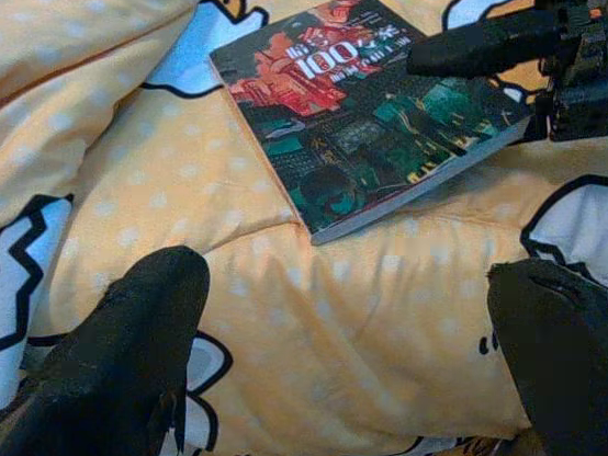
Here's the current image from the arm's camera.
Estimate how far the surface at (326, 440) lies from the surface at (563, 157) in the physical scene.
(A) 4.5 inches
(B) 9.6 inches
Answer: B
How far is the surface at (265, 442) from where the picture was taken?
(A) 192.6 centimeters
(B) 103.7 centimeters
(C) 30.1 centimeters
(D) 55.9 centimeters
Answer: C
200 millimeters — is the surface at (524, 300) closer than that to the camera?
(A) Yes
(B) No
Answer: A
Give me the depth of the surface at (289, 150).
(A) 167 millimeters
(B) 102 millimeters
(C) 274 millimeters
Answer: C
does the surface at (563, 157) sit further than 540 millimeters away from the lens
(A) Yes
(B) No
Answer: B
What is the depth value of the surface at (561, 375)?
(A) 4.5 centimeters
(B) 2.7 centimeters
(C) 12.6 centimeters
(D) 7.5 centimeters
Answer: D
